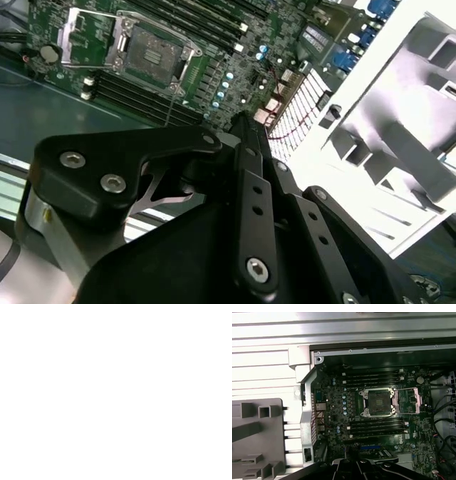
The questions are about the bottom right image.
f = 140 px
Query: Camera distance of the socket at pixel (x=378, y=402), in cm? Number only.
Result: 36.3
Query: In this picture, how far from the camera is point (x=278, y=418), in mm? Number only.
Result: 372
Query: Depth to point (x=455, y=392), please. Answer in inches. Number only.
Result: 14.6
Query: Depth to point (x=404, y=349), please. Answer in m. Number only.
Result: 0.218
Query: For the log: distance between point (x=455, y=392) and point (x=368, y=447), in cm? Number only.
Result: 27.9
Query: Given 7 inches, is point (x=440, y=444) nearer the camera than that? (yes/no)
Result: no
